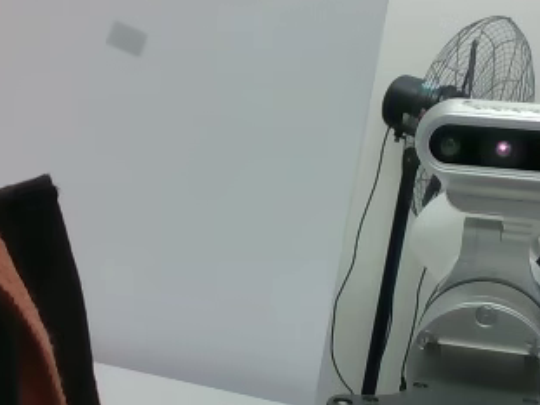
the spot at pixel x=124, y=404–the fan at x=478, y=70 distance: 1.7 m
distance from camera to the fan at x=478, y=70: 2.4 m
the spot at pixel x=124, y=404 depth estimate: 0.8 m
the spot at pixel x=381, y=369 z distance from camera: 2.6 m
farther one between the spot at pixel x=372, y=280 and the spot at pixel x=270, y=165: the spot at pixel x=372, y=280
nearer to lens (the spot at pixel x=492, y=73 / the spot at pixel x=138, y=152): the spot at pixel x=138, y=152
